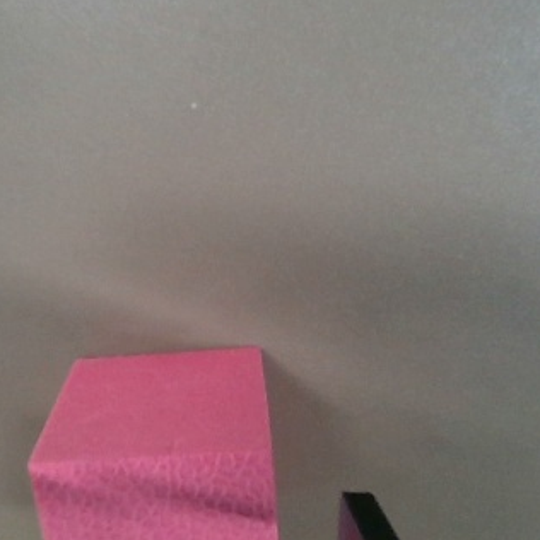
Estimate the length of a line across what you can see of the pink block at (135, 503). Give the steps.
Real size ≈ 5.9 cm
Edges: (37, 511), (274, 493)
Size in the image = sqrt((274 - 37)^2 + (511 - 493)^2) = 238 px
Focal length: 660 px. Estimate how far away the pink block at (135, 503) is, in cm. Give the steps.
Depth = focal length * real size / size in the image = 660 * 5.9 / 238 = 16.4 cm
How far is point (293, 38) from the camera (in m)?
0.182
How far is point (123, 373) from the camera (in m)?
0.206
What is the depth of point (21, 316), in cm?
21.4
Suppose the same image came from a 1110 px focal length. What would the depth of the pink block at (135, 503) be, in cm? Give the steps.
Depth = focal length * real size / size in the image = 1110 * 5.9 / 238 = 27.5 cm
